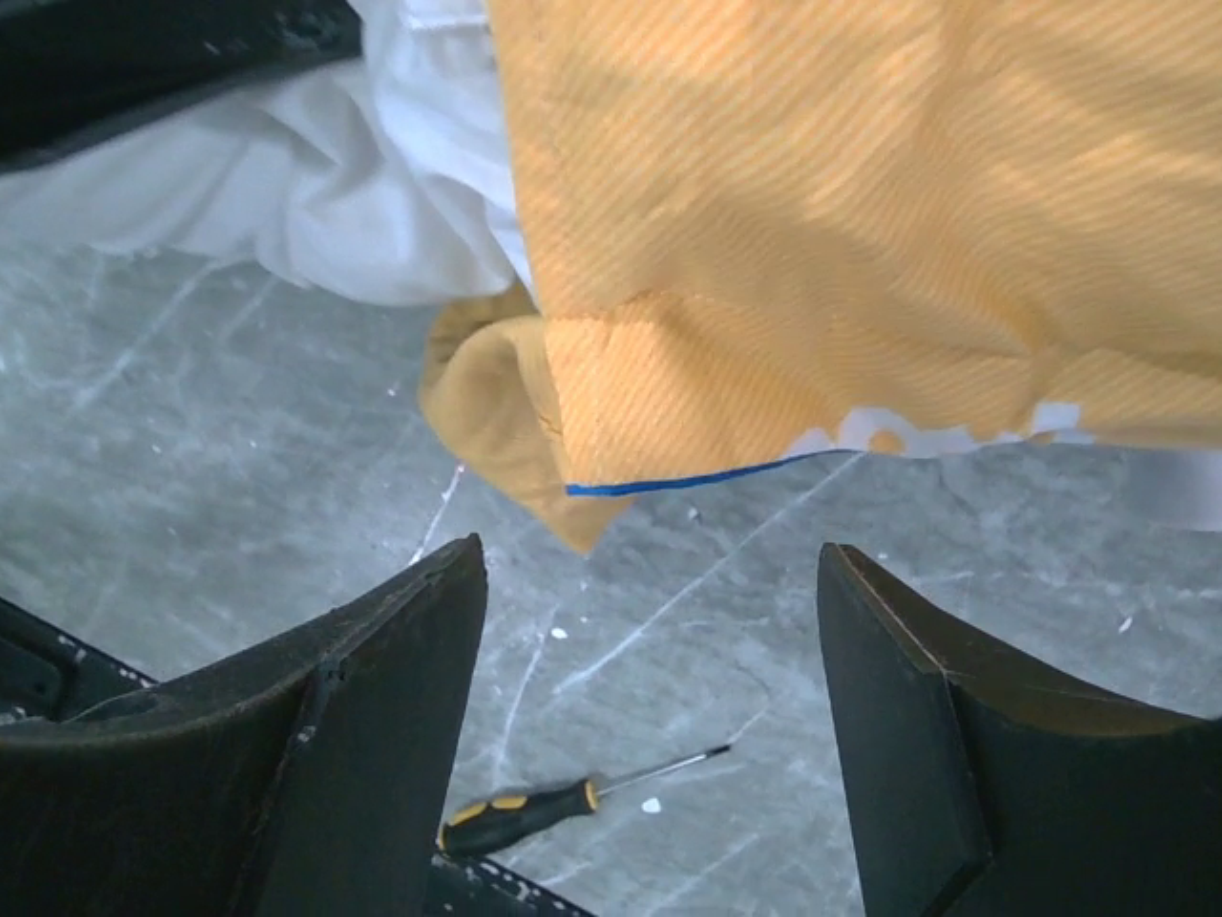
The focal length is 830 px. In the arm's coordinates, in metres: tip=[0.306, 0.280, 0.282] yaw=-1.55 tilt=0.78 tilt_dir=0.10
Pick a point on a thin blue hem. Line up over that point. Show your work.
Thin blue hem: at (680, 478)
Where the gripper would land: (716, 440)
Gap right in the picture ~ 0.003 m
Gap up in the picture ~ 0.011 m, ignoring height (the point only appears below the landing spot because of the viewpoint)
Picture right, in the arm's axes = (cos(yaw), sin(yaw)) = (cos(-1.55), sin(-1.55)) = (0.021, -1.000)
Picture up, in the arm's axes = (-sin(yaw), cos(yaw)) = (1.000, 0.021)
Move = gap right * picture right + gap up * picture up = 0.003 * (0.021, -1.000) + 0.011 * (1.000, 0.021) = (0.011, -0.003) m
Goal = tip + move = (0.306, 0.280) + (0.011, -0.003) = (0.317, 0.277) m
Length of the move = sqrt(0.011**2 + (-0.003)**2) = 0.011 m
Lined up before moving (within 0.02 m)? 0.011 < 0.02, so yes
